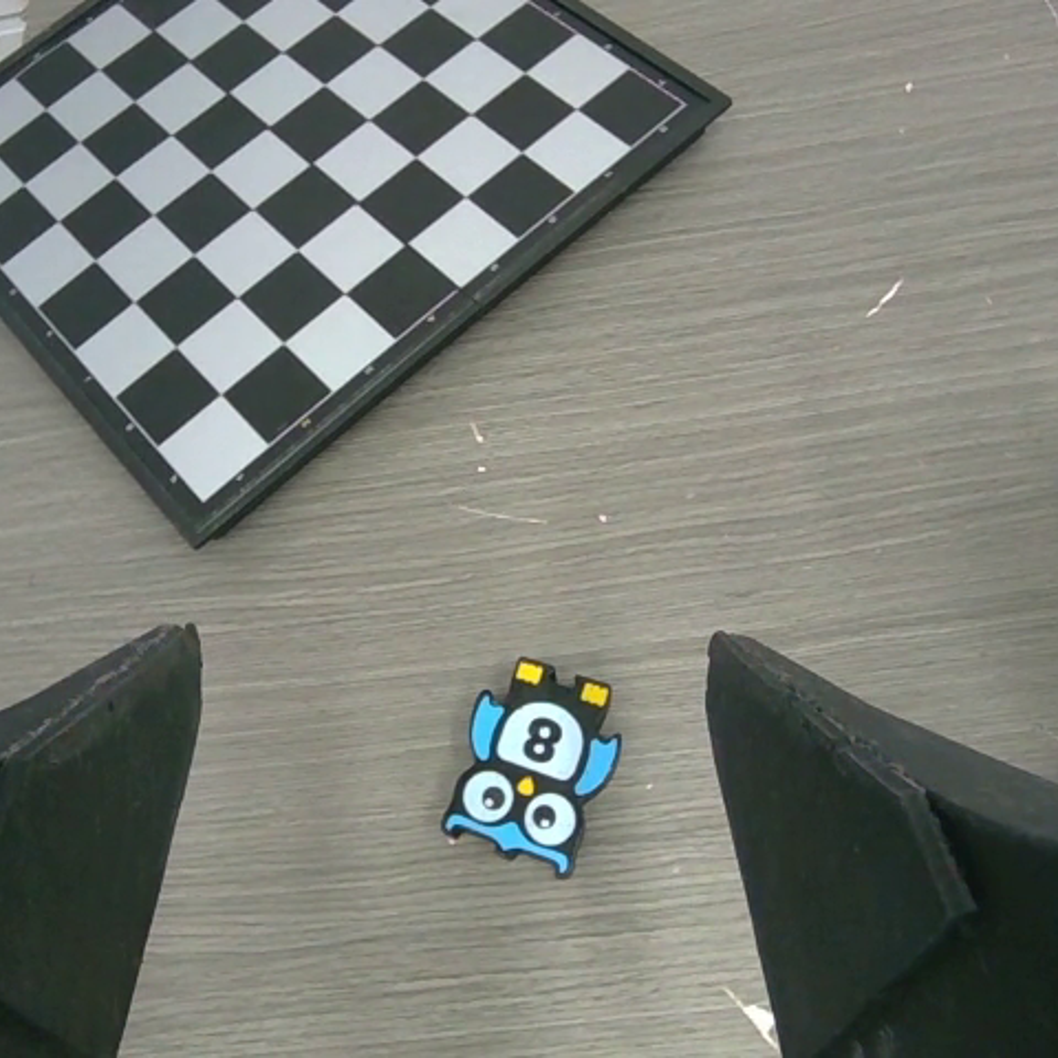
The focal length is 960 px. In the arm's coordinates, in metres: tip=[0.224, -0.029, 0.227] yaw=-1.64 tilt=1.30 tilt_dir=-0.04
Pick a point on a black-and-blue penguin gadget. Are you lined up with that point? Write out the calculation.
Black-and-blue penguin gadget: at (541, 770)
Where the gripper would land if lowered straight down: (531, 820)
Offset right in the image ≈ 0.004 m
Offset up in the image ≈ 0.017 m
Image right, in the arm's axes = (cos(yaw), sin(yaw)) = (cos(-1.64), sin(-1.64)) = (-0.069, -0.998)
Image up, in the arm's axes = (-sin(yaw), cos(yaw)) = (0.998, -0.069)
Move = offset right · image right + offset up · image up = 0.004 · (-0.069, -0.998) + 0.017 · (0.998, -0.069) = (0.017, -0.005) m
Goal = tip + move = (0.224, -0.029) + (0.017, -0.005) = (0.241, -0.034) m
Distance to move = √(0.017² + (-0.005)²) = 0.018 m
Lined up (within 0.02 m)? 0.018 < 0.02, so yes
